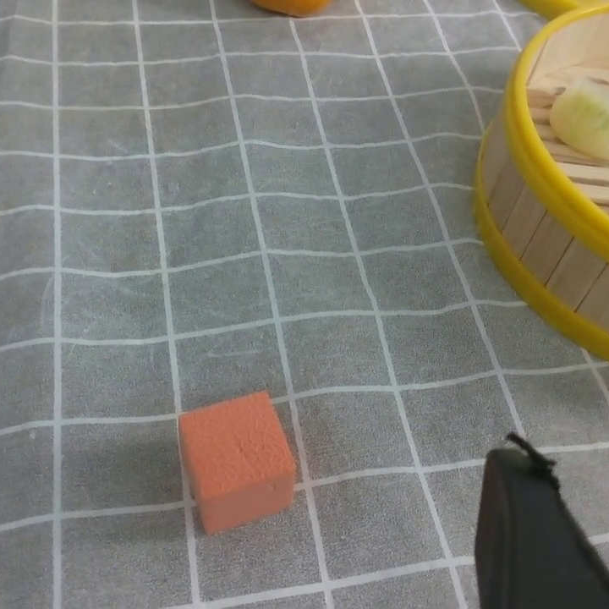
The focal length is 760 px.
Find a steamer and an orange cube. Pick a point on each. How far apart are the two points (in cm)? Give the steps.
Steamer: pixel (562, 212), depth ≈ 33.0 cm
Orange cube: pixel (235, 461), depth ≈ 27.4 cm
Offset across the image ≈ 16.7 cm
Depth offset = 33.0 - 27.4 = 5.6 cm
Total distance = √(offset across the image² + depth offset²) = √(16.7² + 5.6²) = 17.6 cm
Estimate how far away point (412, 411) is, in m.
0.333
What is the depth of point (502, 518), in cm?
9.7
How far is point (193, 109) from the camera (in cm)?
43.2
